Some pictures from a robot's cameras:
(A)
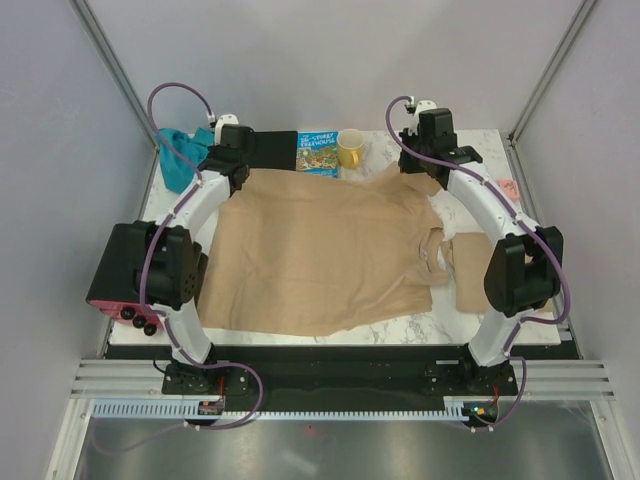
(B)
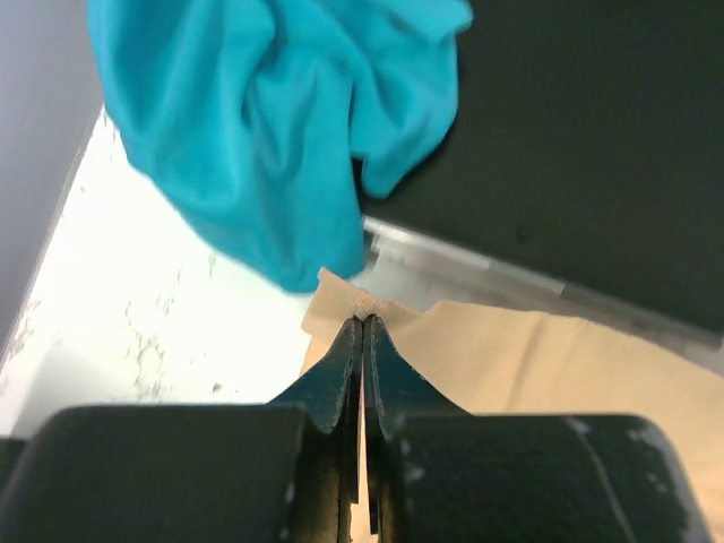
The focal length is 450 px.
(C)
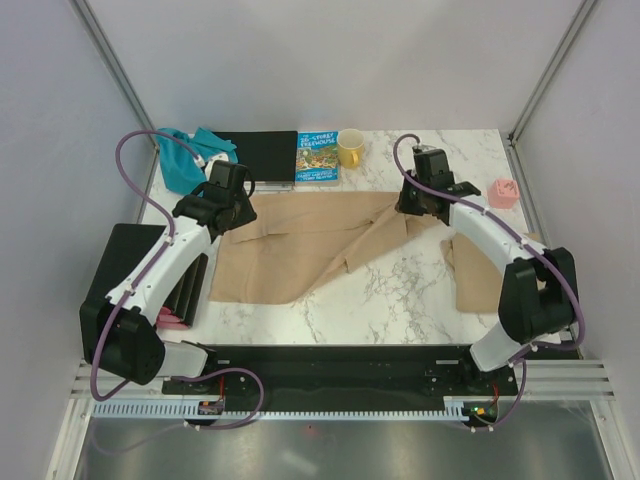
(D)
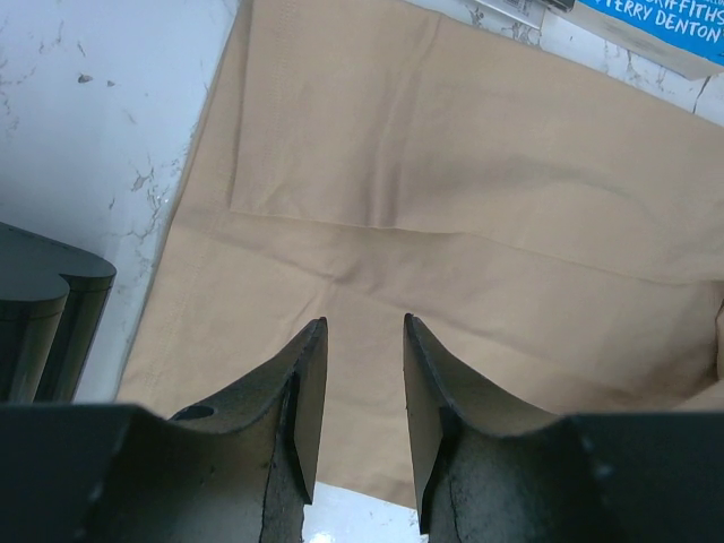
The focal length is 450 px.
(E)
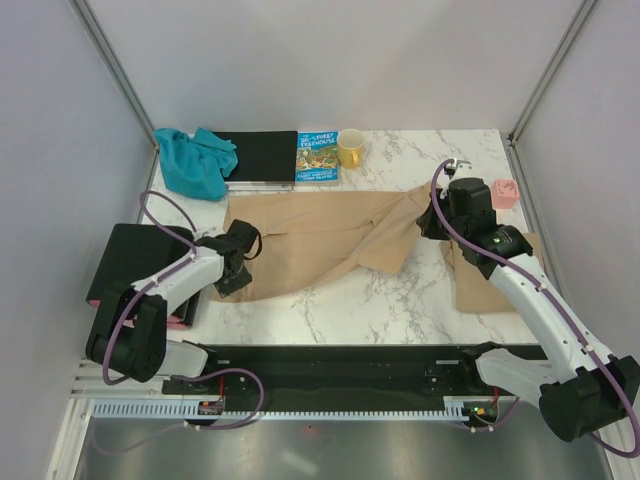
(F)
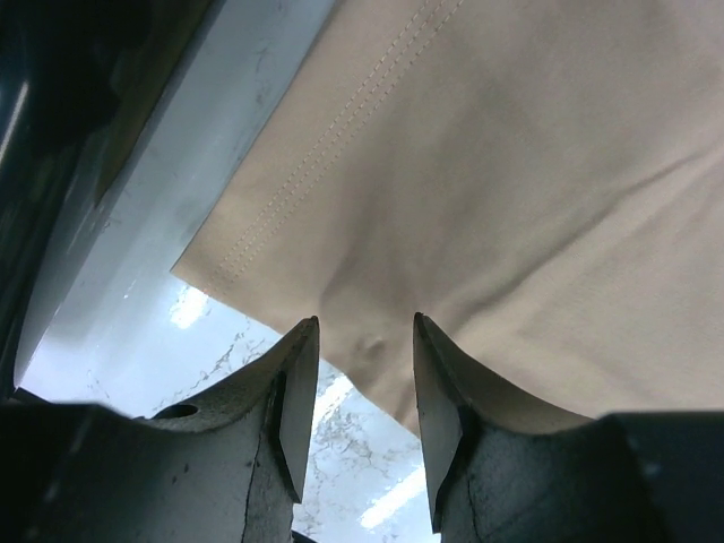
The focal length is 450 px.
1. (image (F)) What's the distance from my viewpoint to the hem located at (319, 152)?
About 137 millimeters.
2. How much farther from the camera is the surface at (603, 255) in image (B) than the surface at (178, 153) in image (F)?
106 millimeters.
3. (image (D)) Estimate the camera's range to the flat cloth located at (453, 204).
About 312 millimeters.
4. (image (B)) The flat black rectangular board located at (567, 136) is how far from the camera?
About 262 millimeters.
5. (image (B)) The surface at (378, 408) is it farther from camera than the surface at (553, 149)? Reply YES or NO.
NO.
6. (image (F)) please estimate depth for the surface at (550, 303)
About 153 millimeters.
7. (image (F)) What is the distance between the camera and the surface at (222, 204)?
About 149 millimeters.
